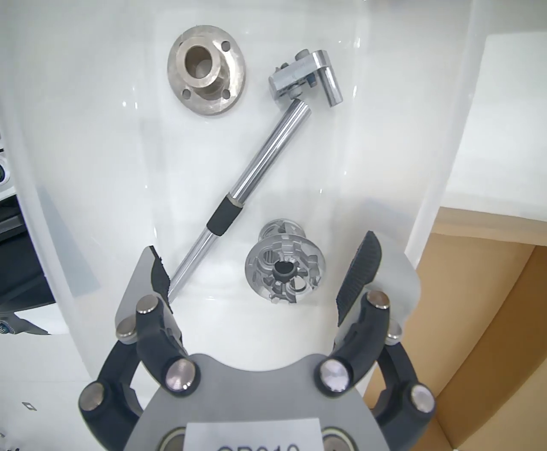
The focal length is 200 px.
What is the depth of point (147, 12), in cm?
13.7
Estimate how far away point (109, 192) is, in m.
0.19
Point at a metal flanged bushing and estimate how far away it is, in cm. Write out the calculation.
Pixel: (206, 65)
Edge pixels: (184, 32), (228, 108)
Size in the image = sqrt((228 - 184)^2 + (108 - 32)^2) = 88 px
Actual size: about 6.2 cm
Depth = focal length * actual size / size in the image = 200 * 6.2 / 88 = 14.1 cm
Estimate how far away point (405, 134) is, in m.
0.17
